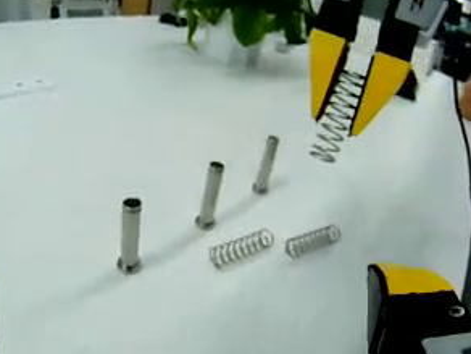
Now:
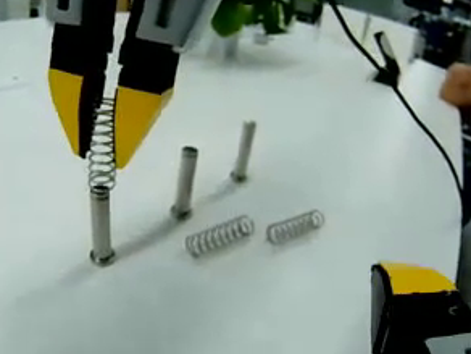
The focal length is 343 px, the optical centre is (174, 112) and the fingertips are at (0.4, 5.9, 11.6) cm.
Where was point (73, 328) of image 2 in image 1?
[96, 334]
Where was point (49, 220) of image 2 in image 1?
[75, 228]
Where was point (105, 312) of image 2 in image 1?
[129, 319]
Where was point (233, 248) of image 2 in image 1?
[253, 260]
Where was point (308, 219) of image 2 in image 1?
[325, 233]
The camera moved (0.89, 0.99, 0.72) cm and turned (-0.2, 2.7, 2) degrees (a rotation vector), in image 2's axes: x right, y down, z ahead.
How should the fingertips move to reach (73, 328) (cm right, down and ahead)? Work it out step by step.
Same point in image 1: (96, 334)
Lens distortion: too large to triangulate
Depth by eye ≈ 15.9 cm
Right of the camera ≈ -5.7 cm
Down from the camera ≈ 12.1 cm
From the fingertips = (right, down, depth) − fingertips = (-5.7, 12.1, 15.9) − (0.4, 5.9, 11.6) = (-6.1, 6.2, 4.3) cm
Between the fingers? no
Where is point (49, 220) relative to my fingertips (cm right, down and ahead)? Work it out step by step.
Same point in image 1: (75, 228)
Lens distortion: too large to triangulate
Depth by eye ≈ 24.0 cm
Right of the camera ≈ -9.6 cm
Down from the camera ≈ 8.2 cm
From the fingertips = (right, down, depth) − fingertips = (-9.6, 8.2, 24.0) − (0.4, 5.9, 11.6) = (-10.0, 2.3, 12.4) cm
Between the fingers? no
